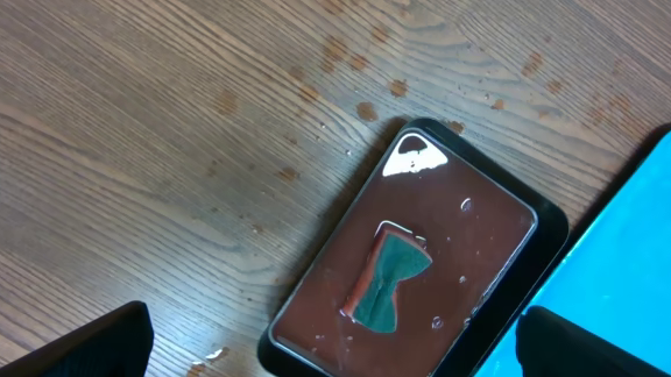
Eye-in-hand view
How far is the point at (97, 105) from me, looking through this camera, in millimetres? Close to 339 millimetres.
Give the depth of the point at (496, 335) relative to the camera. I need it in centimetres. The point at (496, 335) sits about 36.7 centimetres away.
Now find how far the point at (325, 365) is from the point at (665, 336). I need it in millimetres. About 368 millimetres apart.
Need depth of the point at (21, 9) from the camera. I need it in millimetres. About 325 millimetres from the camera.
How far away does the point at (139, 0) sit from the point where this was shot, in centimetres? Depth: 33.2 centimetres.
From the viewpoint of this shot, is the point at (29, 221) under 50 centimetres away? Yep.
